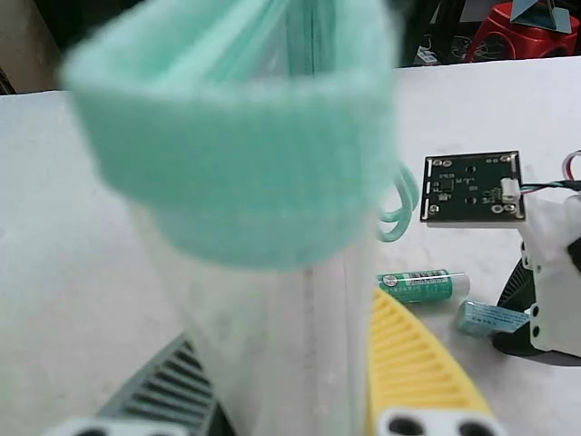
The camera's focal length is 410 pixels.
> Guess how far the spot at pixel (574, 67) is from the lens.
51.3 cm
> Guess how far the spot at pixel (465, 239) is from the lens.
31.6 cm
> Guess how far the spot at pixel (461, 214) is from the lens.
18.6 cm
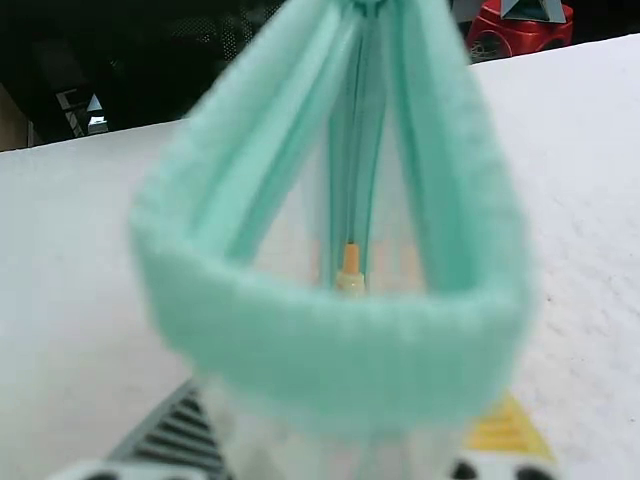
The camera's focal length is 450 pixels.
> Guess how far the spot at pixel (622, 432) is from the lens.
22.9 cm
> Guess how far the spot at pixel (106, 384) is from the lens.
26.3 cm
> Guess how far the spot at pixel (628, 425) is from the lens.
23.1 cm
